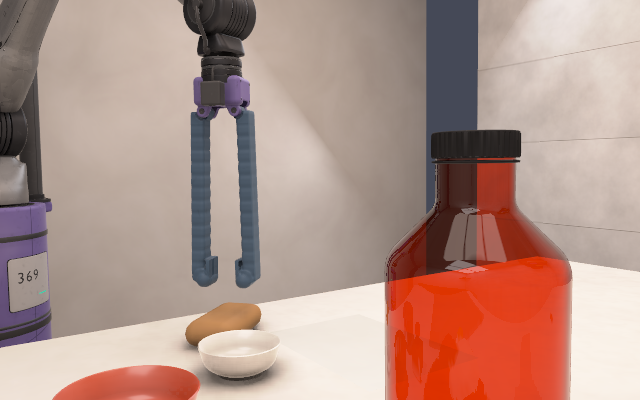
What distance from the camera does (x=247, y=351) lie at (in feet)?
2.543

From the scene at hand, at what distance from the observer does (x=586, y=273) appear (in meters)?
1.340

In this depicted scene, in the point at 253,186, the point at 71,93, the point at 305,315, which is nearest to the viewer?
the point at 253,186

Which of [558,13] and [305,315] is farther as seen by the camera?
[558,13]

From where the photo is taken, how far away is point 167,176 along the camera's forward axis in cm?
214.6

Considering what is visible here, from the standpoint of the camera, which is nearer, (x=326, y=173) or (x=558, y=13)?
(x=558, y=13)

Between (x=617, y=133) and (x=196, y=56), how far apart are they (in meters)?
1.555

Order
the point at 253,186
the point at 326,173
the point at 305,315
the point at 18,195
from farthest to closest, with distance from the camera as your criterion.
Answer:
the point at 326,173
the point at 18,195
the point at 305,315
the point at 253,186

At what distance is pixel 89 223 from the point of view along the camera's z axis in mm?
1996

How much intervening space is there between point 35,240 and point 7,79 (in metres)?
0.359

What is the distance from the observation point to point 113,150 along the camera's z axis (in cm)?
202.9

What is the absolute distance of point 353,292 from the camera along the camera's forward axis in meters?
1.175

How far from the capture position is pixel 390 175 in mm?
2779

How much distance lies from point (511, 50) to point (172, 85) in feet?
4.321

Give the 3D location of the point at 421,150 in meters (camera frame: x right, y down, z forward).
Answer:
(0.534, -0.260, 2.889)

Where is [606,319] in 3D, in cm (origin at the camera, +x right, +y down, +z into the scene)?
(49.7, 20.7, 95.4)

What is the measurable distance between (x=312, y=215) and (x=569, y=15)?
130.6 centimetres

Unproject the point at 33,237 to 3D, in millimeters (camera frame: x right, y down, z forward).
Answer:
(-647, 85, 1241)

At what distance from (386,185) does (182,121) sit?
1.089m

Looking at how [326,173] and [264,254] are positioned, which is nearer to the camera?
[264,254]

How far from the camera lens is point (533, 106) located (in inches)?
80.46

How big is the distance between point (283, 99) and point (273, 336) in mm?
1772

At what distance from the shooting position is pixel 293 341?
0.857m
